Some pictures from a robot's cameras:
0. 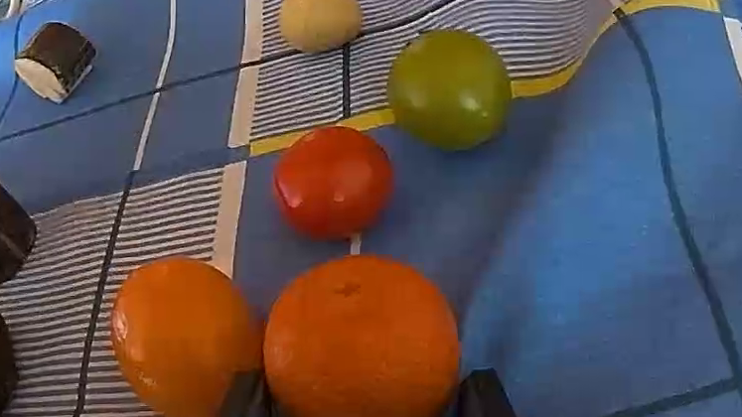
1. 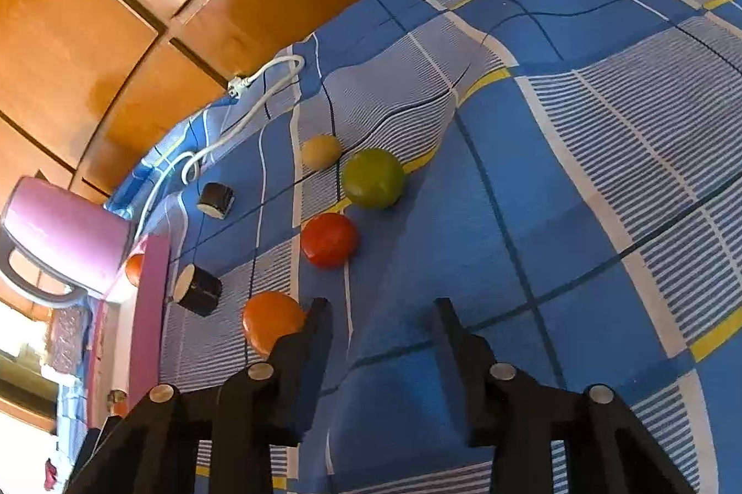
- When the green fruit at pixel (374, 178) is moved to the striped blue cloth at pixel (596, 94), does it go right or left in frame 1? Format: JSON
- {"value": "right"}
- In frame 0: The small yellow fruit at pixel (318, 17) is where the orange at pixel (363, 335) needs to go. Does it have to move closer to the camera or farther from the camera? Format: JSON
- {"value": "farther"}
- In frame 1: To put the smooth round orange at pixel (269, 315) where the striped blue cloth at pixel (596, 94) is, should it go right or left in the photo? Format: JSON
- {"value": "right"}
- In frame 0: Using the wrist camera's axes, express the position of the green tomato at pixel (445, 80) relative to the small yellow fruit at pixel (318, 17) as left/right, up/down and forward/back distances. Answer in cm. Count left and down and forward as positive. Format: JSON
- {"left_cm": -3.6, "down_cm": 3.4, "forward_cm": -4.9}
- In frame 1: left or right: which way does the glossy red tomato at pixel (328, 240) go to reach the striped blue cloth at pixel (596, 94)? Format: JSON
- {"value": "right"}
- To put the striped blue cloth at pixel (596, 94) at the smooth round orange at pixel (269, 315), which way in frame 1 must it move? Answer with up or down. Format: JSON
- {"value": "down"}
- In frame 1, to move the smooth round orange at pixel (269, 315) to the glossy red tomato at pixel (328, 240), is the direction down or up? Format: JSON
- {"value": "up"}
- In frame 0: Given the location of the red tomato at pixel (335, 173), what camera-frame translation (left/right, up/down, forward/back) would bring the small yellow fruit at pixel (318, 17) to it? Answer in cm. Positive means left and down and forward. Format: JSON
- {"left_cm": -0.9, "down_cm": 5.8, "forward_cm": -5.1}
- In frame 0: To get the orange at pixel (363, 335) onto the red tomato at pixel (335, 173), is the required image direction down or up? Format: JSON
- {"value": "up"}
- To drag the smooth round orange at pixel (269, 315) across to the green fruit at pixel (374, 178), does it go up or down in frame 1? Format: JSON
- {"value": "up"}
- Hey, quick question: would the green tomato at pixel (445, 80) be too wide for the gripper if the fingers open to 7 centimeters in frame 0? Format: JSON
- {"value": false}
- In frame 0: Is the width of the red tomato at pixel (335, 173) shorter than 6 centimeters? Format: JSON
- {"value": true}
